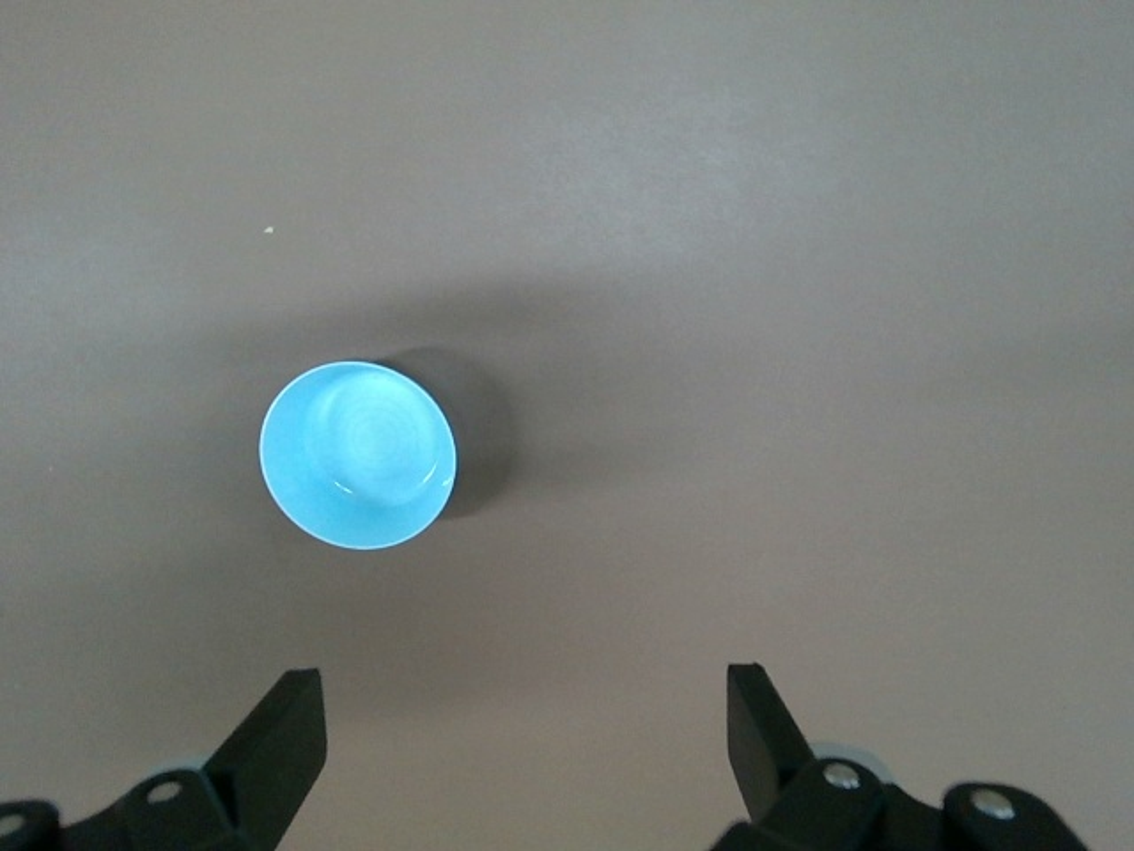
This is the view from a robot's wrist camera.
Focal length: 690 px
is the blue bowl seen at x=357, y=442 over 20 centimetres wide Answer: no
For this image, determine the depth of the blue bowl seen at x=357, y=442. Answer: approx. 459 millimetres
